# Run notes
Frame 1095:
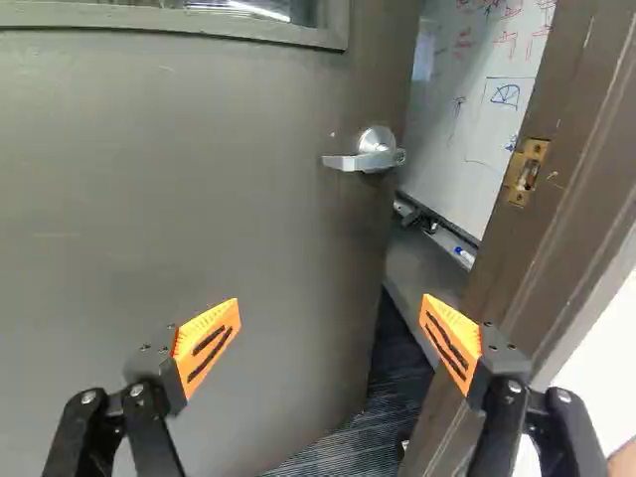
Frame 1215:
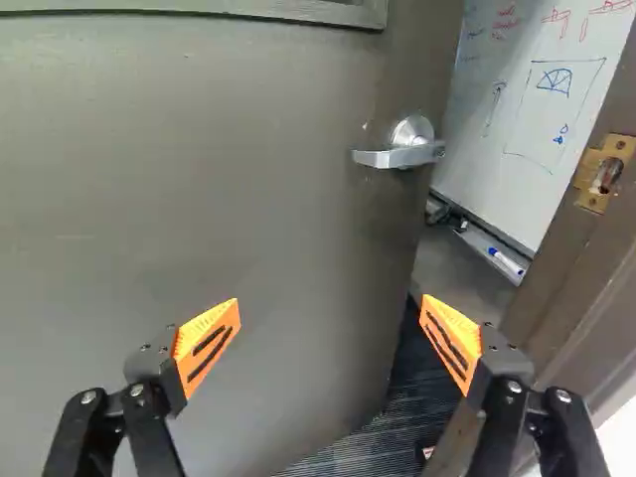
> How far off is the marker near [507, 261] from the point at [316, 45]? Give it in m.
0.719
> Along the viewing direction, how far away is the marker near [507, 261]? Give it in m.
0.679
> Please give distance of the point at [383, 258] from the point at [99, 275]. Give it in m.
0.483
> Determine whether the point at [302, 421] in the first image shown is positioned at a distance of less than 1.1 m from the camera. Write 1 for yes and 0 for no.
1
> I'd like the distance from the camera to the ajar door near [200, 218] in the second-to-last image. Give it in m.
0.365
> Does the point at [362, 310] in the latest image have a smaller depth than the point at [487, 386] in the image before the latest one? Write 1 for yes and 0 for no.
0
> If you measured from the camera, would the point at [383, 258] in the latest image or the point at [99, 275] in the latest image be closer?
point at [99, 275] in the latest image
